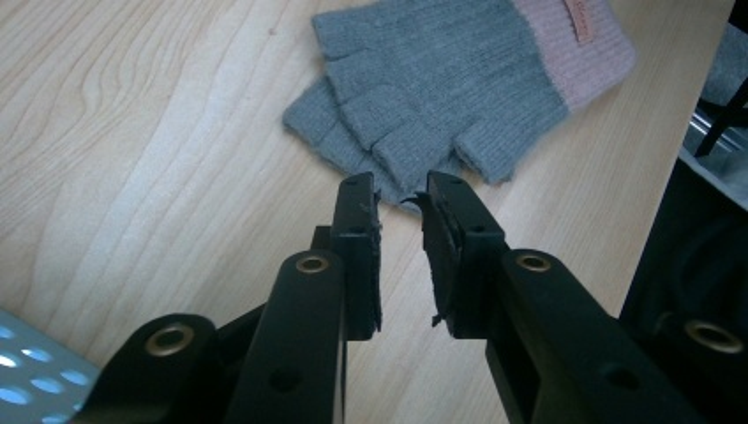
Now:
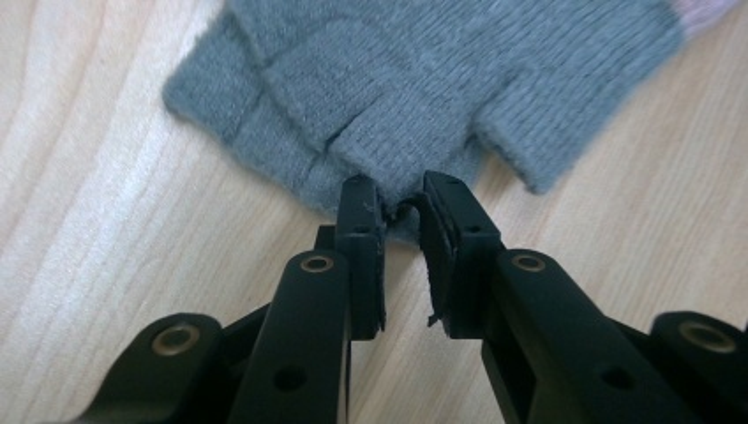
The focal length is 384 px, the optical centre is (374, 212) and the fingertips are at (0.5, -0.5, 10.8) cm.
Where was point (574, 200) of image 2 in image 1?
[514, 202]
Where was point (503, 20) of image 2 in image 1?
[469, 92]
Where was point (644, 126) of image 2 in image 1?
[556, 165]
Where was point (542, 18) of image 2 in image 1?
[490, 93]
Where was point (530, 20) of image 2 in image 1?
[483, 93]
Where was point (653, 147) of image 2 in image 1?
[562, 177]
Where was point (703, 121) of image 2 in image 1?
[592, 165]
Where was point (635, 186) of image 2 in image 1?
[552, 199]
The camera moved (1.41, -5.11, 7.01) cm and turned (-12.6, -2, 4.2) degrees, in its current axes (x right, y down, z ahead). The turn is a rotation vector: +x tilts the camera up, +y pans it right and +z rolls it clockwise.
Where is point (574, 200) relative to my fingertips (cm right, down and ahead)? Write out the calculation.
Match in image 1: (514, 202)
Lens distortion: small
Corrected for the turn = (514, 202) rotated by (12.6, 2, -4.2) degrees = (530, 103)
Shift in y = 103 - 200 = -97 px
Pixels from centre = 103 - 212 = -109 px
Depth = (focal length * move down - pixels from centre * move ahead) / shift = (384 * (-5.11) - (-109) * 7.01) / (-97) = (-1962.24 - (-764.09)) / (-97) = -1198.15 / (-97) = 12.4 cm
Right of the camera = (x - centre x) * depth / focal length = (574 - 374) * 12.4 / 384 = 6.5 cm
Down from the camera = (y - centre y) * depth / focal length = (200 - 212) * 12.4 / 384 = -0.4 cm
From the fingertips = (right, down, depth) - fingertips = (6.5, -0.4, 12.4) - (0.5, -0.5, 10.8) = (6.0, 0.1, 1.6) cm
If I closed now, would that point be between the fingertips? no
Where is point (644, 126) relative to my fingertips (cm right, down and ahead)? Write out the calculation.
Match in image 1: (556, 165)
Lens distortion: small
Corrected for the turn = (556, 165) rotated by (12.6, 2, -4.2) degrees = (576, 59)
Shift in x = 576 - 644 = -68 px
Pixels from centre = 576 - 374 = 202 px
Depth = (focal length * move right - pixels from centre * move ahead) / shift = (384 * 1.41 - 202 * 7.01) / (-68) = (541.44 - 1416.02) / (-68) = -874.58 / (-68) = 12.9 cm
Right of the camera = (x - centre x) * depth / focal length = (644 - 374) * 12.9 / 384 = 9.1 cm
Down from the camera = (y - centre y) * depth / focal length = (126 - 212) * 12.9 / 384 = -2.9 cm
From the fingertips = (right, down, depth) - fingertips = (9.1, -2.9, 12.9) - (0.5, -0.5, 10.8) = (8.6, -2.4, 2.1) cm
If I closed now, would that point be between the fingertips? no
